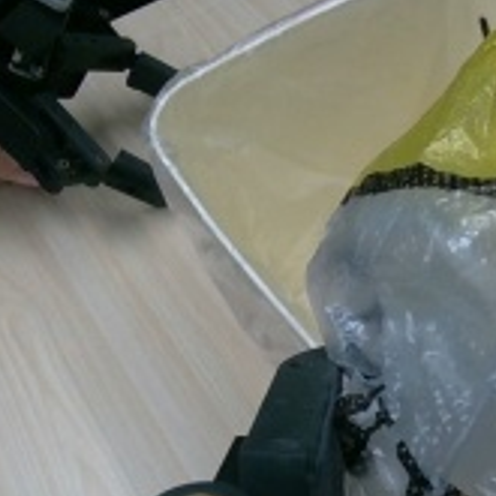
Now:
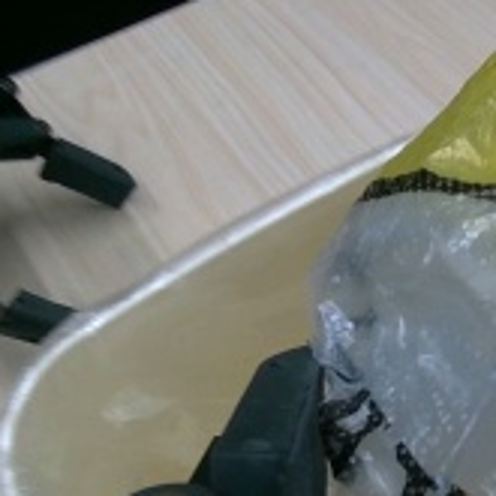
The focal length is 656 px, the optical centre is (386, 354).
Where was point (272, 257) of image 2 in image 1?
[304, 49]
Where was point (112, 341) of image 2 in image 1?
[207, 90]
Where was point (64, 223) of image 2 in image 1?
[145, 125]
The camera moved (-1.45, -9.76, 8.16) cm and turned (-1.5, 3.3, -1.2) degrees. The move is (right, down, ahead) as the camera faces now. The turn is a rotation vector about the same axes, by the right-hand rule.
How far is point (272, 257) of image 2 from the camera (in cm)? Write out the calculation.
Same point in image 1: (304, 49)
Lens distortion: small
Corrected for the turn = (304, 49) rotated by (1.5, -3.3, 1.2) degrees = (271, 23)
Shift in y = 23 − 257 = -234 px
Pixels from centre = 23 − 354 = -331 px
Depth = (focal length × move down − pixels from centre × move ahead) / shift = (656 × (-9.76) − (-331) × 8.16) / (-234) = (-6402.56 − (-2700.96)) / (-234) = -3701.6 / (-234) = 15.8 cm
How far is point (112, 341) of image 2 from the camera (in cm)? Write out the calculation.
Same point in image 1: (207, 90)
Lens distortion: small
Corrected for the turn = (207, 90) rotated by (1.5, -3.3, 1.2) degrees = (169, 61)
Shift in y = 61 − 341 = -280 px
Pixels from centre = 61 − 354 = -293 px
Depth = (focal length × move down − pixels from centre × move ahead) / shift = (656 × (-9.76) − (-293) × 8.16) / (-280) = (-6402.56 − (-2390.88)) / (-280) = -4011.68 / (-280) = 14.3 cm
